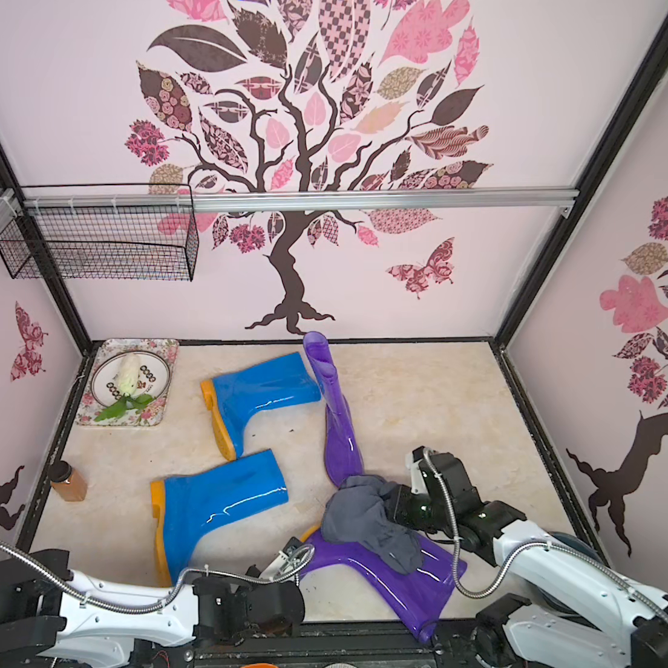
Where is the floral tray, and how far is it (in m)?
(92, 408), 1.086 m
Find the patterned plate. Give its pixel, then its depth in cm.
(153, 376), 114.2 cm
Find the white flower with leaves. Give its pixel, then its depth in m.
(128, 368), 1.108 m
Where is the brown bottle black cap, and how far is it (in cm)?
(69, 484), 87.6 cm
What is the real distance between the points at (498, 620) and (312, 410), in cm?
56.9
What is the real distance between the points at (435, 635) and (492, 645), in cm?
13.3
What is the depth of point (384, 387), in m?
1.13
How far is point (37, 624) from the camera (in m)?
0.42
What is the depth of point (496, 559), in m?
0.60
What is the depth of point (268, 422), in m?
1.07
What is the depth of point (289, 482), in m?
0.96
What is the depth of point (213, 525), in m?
0.88
